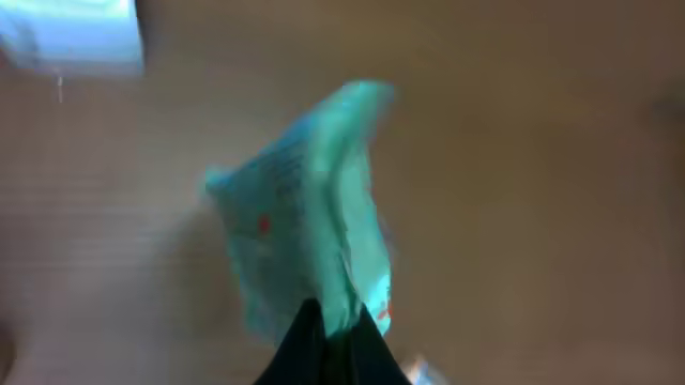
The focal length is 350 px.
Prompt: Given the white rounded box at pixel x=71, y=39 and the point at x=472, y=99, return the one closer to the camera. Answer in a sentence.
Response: Out of the white rounded box at pixel x=71, y=39 and the point at x=472, y=99, closest to the camera is the white rounded box at pixel x=71, y=39.

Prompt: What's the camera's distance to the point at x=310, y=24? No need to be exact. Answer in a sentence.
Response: The range from the camera to the point at x=310, y=24 is 38 centimetres.

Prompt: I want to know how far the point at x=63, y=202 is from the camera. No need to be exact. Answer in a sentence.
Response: Seen from the camera, the point at x=63, y=202 lies at a depth of 27 centimetres.

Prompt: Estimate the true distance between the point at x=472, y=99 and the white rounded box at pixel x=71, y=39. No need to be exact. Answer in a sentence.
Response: Taking depth into account, the point at x=472, y=99 and the white rounded box at pixel x=71, y=39 are 42 centimetres apart.

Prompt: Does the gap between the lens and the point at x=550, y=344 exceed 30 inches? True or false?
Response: False.

